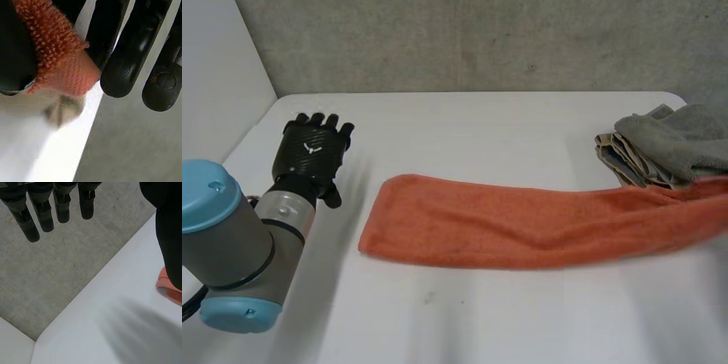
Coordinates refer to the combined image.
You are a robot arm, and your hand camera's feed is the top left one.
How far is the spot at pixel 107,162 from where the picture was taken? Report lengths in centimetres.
96.5
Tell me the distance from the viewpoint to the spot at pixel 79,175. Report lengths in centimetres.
104.0
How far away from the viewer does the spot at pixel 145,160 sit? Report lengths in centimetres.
91.5
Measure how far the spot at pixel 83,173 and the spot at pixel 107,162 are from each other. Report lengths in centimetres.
12.6
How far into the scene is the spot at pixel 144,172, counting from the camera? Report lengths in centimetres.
94.8
